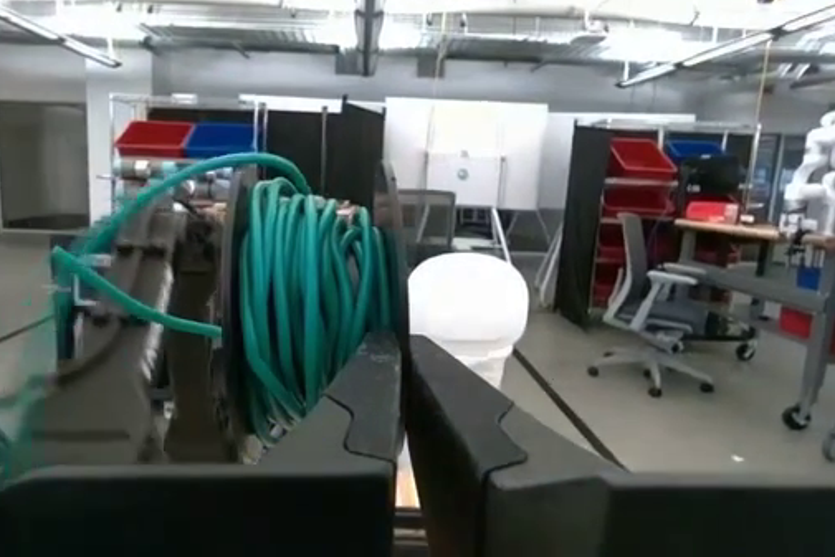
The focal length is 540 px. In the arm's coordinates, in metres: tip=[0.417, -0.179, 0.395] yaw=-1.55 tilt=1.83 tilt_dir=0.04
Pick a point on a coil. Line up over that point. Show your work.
Coil: at (300, 293)
Where the gripper would land: (402, 354)
Gap right in the picture ≈ -0.023 m
Gap up in the picture ≈ 0.007 m
Picture right, in the arm's axes = (cos(yaw), sin(yaw)) = (cos(-1.55), sin(-1.55)) = (0.021, -1.000)
Picture up, in the arm's axes = (-sin(yaw), cos(yaw)) = (1.000, 0.021)
Move = gap right · picture right + gap up · picture up = -0.023 · (0.021, -1.000) + 0.007 · (1.000, 0.021) = (0.007, 0.023) m
New position = tip + move = (0.417, -0.179) + (0.007, 0.023) = (0.424, -0.156) m
Length of the move = √(0.007² + 0.023²) = 0.024 m
Lined up before moving (within 0.02 m)? 0.024 ≥ 0.02, so no
